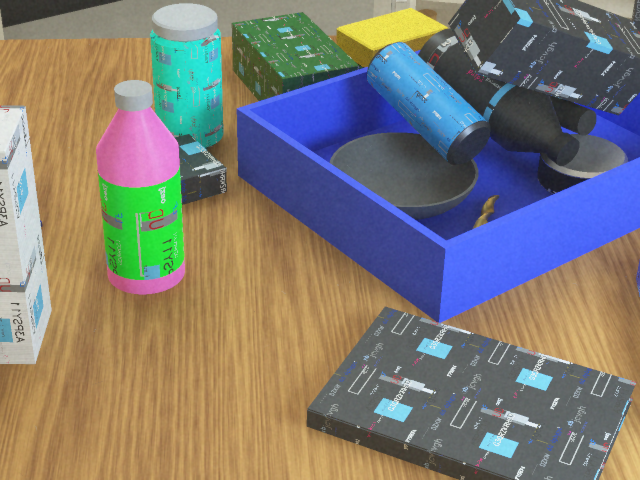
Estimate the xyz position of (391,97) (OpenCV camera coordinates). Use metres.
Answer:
(0.069, -0.138, 1.180)

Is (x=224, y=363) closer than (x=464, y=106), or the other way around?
(x=224, y=363)

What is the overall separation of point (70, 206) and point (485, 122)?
1.318 ft

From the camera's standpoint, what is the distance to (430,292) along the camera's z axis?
3.324 ft

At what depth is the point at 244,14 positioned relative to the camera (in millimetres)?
3651

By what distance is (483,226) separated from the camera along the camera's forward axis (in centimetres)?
100.6

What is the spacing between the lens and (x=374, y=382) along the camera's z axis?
92.6 centimetres

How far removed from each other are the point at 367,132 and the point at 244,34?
0.189 m

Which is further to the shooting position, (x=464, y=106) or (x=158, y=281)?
(x=464, y=106)

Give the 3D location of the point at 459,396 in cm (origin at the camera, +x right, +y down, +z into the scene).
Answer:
(10.5, 11.8, 91.4)

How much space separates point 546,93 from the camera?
46.34 inches

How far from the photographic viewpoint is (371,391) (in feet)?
3.009

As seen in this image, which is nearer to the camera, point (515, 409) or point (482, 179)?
point (515, 409)

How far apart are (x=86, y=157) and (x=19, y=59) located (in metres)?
0.257

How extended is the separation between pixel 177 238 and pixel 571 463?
383 mm

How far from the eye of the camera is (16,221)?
89.3 cm

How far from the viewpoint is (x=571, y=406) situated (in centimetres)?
90.7
